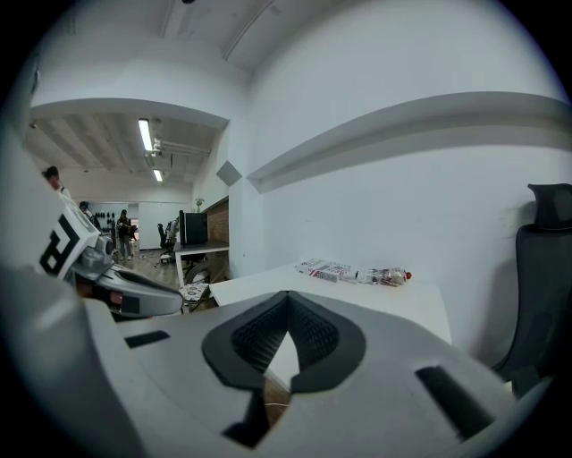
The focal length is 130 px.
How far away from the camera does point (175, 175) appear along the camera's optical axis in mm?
4332

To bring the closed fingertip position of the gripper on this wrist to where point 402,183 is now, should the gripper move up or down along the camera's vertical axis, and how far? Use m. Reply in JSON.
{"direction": "up", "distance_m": 0.241}

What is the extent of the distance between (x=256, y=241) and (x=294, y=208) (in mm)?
527

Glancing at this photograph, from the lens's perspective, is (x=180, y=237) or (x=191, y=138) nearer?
(x=180, y=237)

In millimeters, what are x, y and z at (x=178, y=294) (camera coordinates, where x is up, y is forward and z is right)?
(-92, 139, -145)

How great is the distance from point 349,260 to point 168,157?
5.014m

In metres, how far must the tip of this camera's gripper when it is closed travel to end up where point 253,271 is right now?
1.246

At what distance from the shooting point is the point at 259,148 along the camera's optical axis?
3.403 ft

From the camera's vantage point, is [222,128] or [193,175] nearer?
[222,128]

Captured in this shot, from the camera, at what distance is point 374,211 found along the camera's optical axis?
1.911 feet

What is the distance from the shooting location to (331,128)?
1.835 feet

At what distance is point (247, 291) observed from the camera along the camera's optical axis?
511 mm

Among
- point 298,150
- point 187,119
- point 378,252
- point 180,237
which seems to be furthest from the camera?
point 180,237

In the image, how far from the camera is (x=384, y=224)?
0.550m

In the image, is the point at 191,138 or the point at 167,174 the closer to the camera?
the point at 191,138

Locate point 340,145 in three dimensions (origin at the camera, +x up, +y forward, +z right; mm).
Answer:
(470, 688, 317)

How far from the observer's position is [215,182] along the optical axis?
2.308 metres

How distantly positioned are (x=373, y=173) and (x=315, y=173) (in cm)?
36.1

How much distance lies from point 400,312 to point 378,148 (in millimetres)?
700

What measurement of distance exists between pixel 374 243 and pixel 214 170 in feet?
9.490

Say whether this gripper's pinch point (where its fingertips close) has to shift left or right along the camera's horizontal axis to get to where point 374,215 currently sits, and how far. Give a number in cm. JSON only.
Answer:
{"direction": "right", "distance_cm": 43.1}

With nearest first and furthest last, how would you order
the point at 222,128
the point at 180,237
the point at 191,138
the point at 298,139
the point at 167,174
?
the point at 298,139, the point at 222,128, the point at 180,237, the point at 191,138, the point at 167,174

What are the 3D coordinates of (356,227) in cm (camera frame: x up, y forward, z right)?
(-1.0, 65.7, 36.3)

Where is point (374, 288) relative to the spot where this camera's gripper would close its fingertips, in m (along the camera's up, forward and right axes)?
(-0.204, 0.358, 0.364)

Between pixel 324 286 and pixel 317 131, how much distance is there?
767mm

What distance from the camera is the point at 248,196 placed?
124.5 cm

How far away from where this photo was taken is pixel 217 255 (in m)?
2.470
